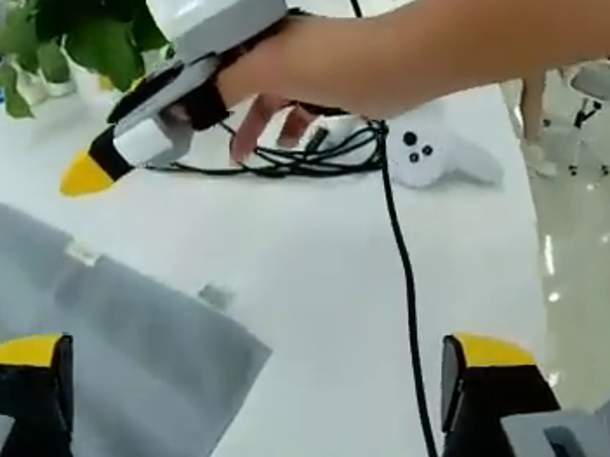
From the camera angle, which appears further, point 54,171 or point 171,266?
point 54,171

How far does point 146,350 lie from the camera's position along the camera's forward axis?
8.84 inches

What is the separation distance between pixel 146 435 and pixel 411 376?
0.553ft

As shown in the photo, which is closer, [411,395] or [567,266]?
[411,395]

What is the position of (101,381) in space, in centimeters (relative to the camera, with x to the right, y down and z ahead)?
(-12.9, 10.6, 20.2)

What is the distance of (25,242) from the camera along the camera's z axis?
0.275m

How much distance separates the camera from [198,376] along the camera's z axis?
0.217 meters

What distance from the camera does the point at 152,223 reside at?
30.9cm

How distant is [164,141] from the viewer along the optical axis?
6.68 inches

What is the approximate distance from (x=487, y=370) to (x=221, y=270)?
0.224m

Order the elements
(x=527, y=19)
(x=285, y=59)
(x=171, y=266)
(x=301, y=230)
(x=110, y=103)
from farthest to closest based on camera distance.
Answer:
(x=110, y=103)
(x=301, y=230)
(x=171, y=266)
(x=285, y=59)
(x=527, y=19)

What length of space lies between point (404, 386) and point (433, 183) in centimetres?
22.4

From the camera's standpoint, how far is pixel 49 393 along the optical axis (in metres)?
0.069

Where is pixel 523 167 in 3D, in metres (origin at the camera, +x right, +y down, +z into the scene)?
(0.277, -0.066, 0.402)

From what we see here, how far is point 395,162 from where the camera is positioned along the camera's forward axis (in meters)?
0.361

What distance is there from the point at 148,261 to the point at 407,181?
0.831ft

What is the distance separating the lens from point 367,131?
42.3cm

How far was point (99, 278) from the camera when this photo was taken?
0.855 ft

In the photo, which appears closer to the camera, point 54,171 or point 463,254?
point 463,254

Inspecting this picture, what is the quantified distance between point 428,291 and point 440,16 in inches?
7.88

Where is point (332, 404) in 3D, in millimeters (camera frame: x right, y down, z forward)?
(19, 109, 211)

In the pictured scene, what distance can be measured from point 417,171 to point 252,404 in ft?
0.856

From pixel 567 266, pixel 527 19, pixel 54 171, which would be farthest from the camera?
pixel 567 266
